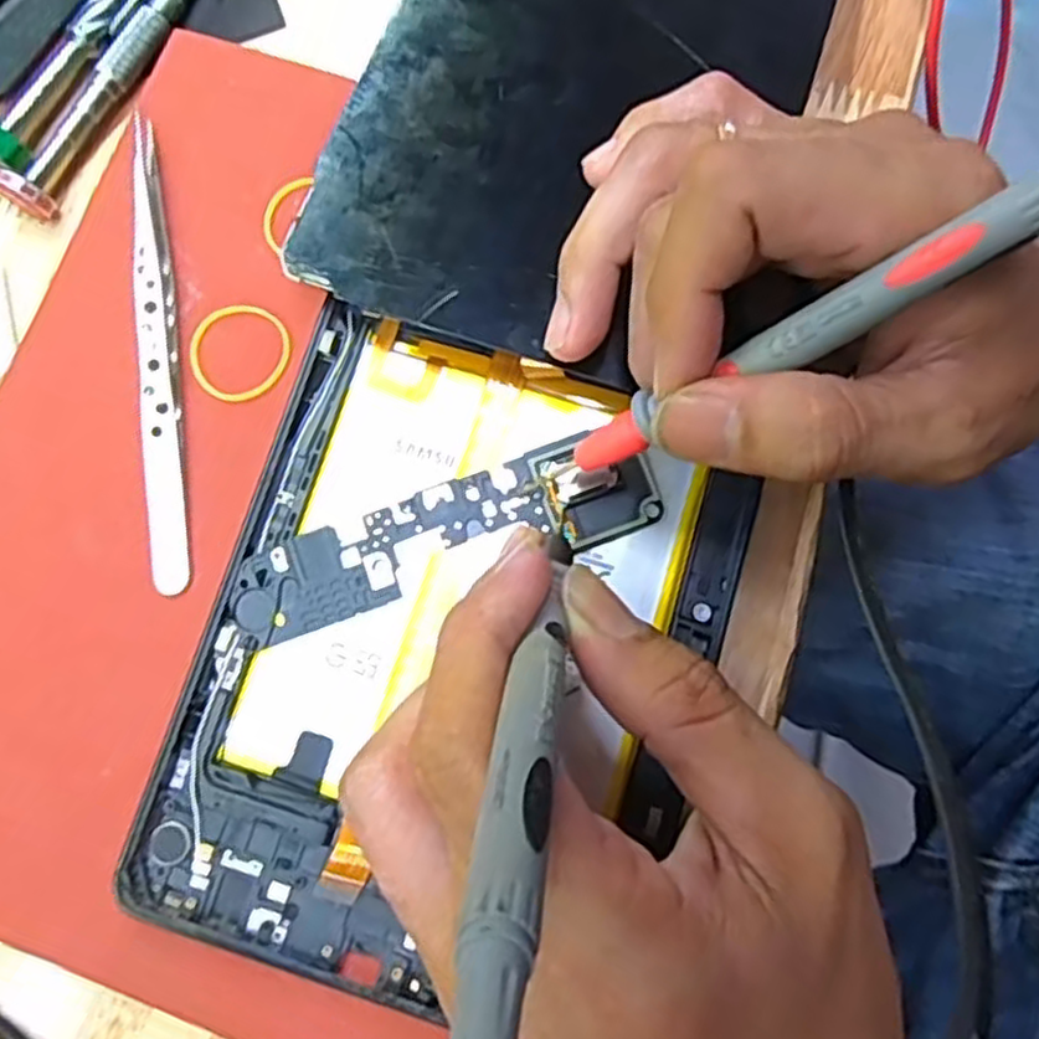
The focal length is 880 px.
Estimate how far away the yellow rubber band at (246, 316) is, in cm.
24.1
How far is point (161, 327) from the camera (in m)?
0.234
